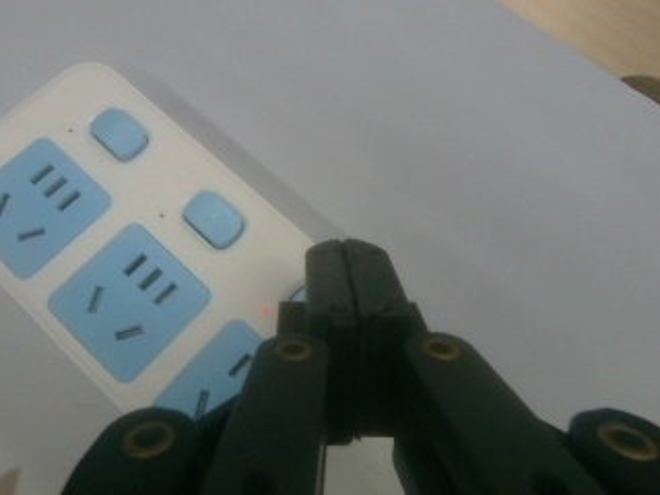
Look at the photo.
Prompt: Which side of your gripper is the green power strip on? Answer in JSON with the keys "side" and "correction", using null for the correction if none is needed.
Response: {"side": "left", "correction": "The power strip's body is white or cream, not green."}

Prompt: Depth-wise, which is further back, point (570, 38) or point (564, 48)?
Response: Comparing point (570, 38) with point (564, 48), the object at greater depth is point (570, 38).

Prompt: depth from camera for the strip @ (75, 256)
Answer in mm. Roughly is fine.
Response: The camera sees the strip @ (75, 256) at a depth of 125 millimetres.

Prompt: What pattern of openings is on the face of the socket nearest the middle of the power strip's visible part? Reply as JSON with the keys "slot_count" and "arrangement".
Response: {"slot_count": 5, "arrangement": "a row of three parallel slots, with two more slots angled apart from each other"}

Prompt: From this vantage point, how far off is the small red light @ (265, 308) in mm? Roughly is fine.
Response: From the viewpoint of this photo, the small red light @ (265, 308) is 127 millimetres away.

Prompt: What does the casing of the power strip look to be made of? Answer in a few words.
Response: Smooth, hard plastic

